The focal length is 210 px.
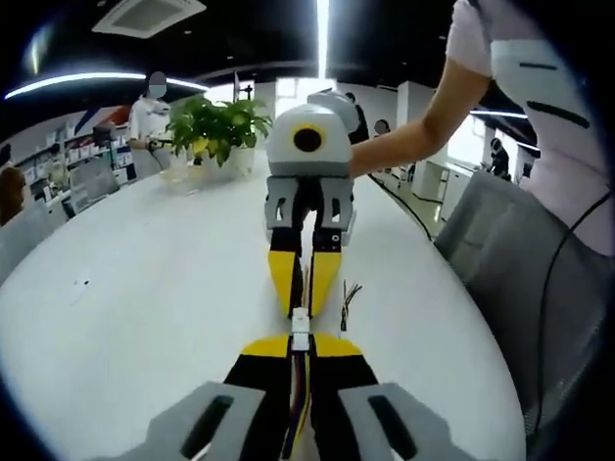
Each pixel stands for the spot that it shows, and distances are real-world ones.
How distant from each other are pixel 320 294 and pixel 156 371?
0.169m

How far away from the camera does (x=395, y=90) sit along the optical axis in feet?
14.624

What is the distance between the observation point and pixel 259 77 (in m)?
4.672

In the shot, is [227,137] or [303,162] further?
[227,137]

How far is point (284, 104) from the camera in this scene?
5.045 metres

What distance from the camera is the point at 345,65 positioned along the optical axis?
12.503 ft

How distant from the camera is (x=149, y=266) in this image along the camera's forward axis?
24.7cm

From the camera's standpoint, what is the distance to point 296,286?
153mm

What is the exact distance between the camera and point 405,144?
0.310 metres

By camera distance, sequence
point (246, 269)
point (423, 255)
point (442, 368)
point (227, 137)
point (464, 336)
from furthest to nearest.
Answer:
point (227, 137), point (423, 255), point (246, 269), point (464, 336), point (442, 368)

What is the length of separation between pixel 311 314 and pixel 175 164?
782 mm

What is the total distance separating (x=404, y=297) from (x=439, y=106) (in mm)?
335

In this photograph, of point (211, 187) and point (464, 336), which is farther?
point (211, 187)

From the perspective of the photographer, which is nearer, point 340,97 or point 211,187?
point 340,97

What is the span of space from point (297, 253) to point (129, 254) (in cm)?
32.6

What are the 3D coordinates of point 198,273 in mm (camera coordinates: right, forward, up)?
(-147, 247, -57)

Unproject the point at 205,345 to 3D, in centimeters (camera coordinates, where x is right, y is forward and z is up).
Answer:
(-9.6, 15.5, -10.8)

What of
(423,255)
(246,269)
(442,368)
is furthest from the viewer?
(423,255)

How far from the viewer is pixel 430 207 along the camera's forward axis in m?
3.050

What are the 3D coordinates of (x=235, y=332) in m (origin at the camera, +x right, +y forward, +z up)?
(-0.070, 0.175, -0.098)

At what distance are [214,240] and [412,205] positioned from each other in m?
3.369

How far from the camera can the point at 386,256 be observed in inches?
12.05

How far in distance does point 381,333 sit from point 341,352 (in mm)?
126
